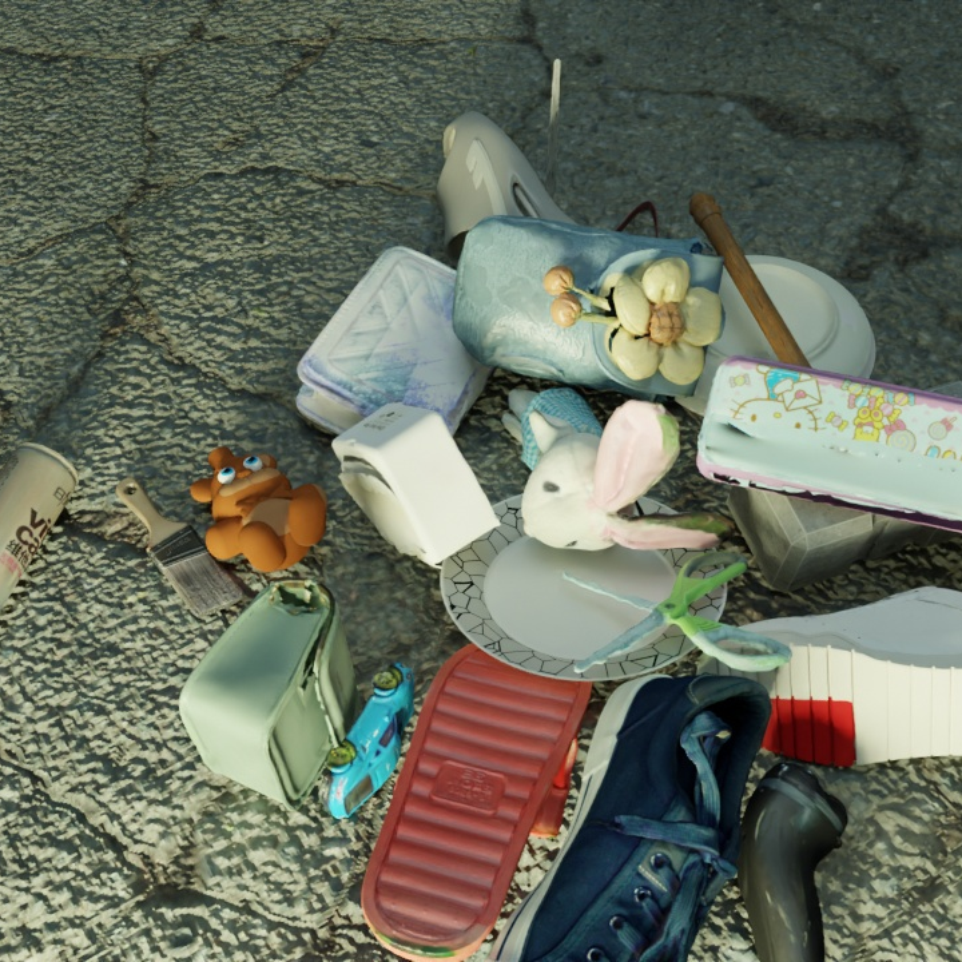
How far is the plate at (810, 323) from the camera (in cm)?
96.1
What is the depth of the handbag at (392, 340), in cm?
95.6
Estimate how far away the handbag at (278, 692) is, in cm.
75.2
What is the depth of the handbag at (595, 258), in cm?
86.7
